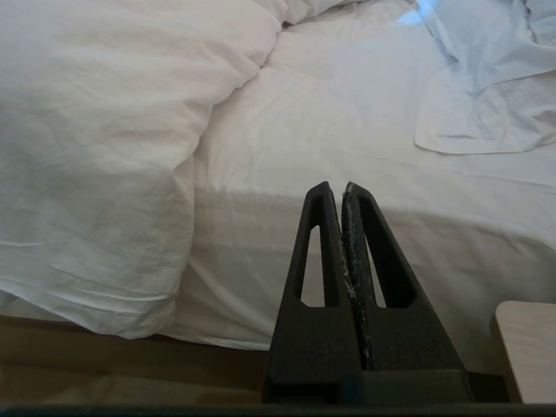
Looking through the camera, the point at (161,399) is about thirty-three inches away.
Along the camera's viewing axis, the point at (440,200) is fourteen inches out.
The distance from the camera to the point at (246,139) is seventeen inches.
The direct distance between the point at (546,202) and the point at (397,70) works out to thirteen inches.
